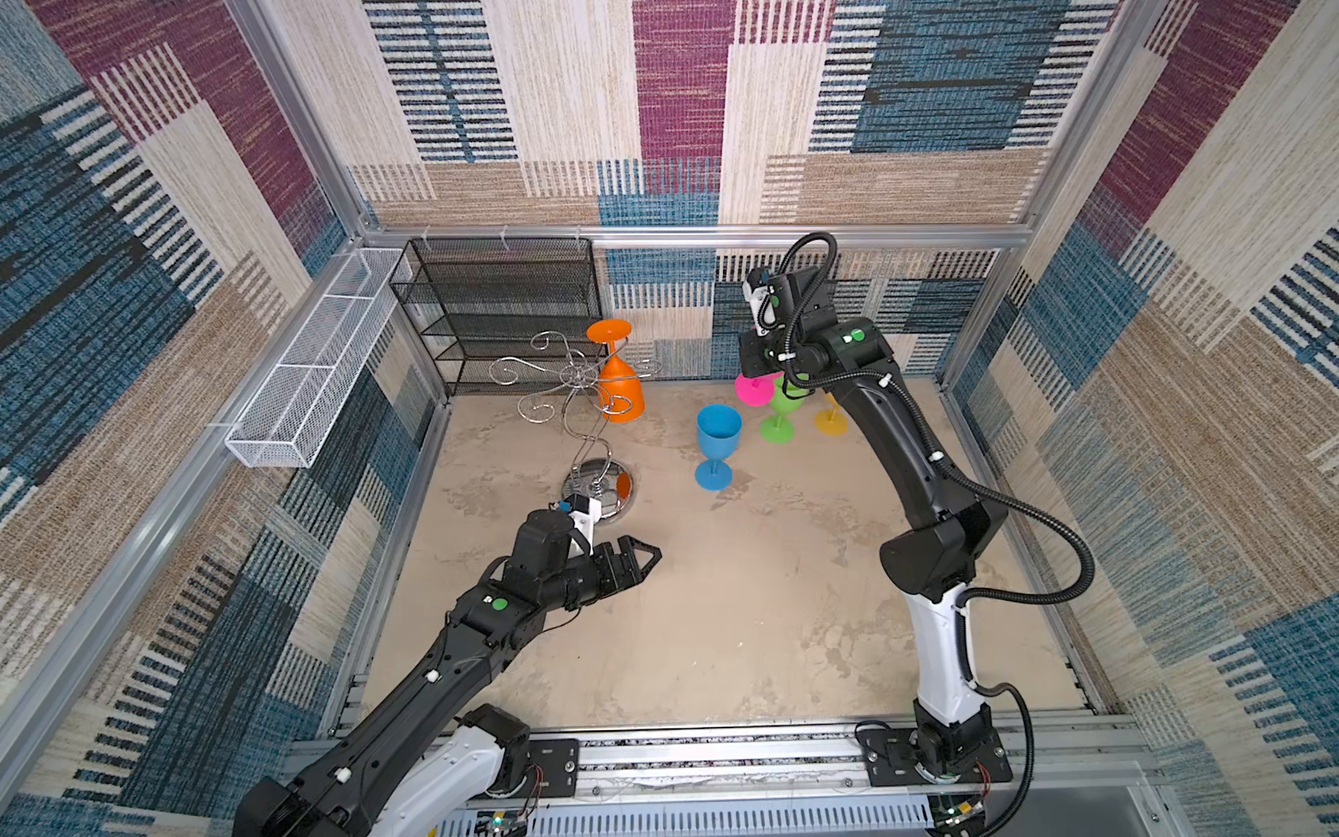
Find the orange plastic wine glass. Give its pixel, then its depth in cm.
(621, 395), 93.6 cm
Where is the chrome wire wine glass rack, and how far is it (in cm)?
(581, 381), 79.7 cm
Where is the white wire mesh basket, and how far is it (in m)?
(291, 418), 0.718 m
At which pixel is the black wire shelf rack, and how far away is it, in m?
(492, 315), 1.122 m
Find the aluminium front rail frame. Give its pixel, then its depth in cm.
(791, 783), 73.7 cm
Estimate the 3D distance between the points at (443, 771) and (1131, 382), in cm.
103.4
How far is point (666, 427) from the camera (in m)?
1.16
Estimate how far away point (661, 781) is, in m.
0.74
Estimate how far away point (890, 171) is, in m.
0.91
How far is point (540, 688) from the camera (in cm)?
81.9
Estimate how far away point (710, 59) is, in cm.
76.8
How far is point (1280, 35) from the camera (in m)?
0.58
